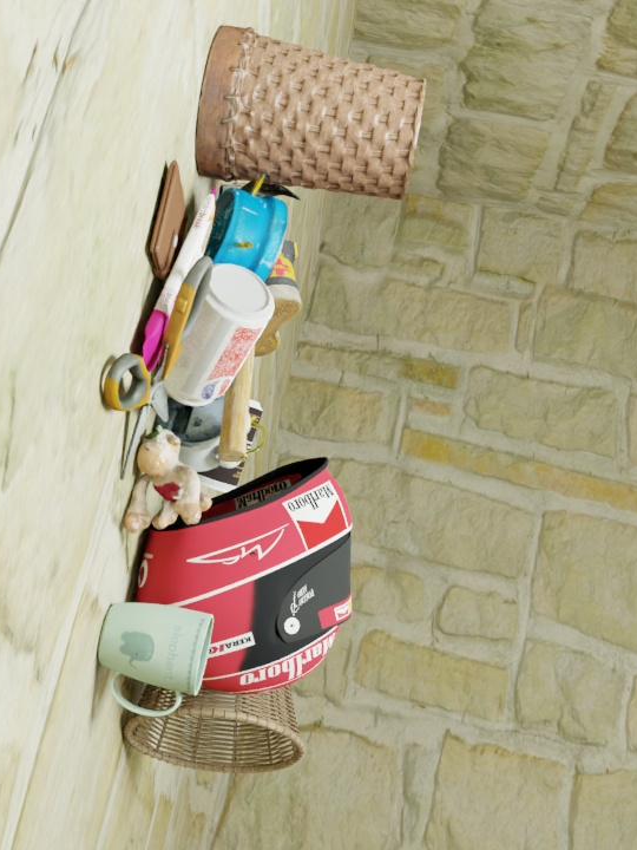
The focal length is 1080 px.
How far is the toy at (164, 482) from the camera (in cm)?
107.7
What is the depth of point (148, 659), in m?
1.048
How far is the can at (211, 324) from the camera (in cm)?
105.6
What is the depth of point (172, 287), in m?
1.004
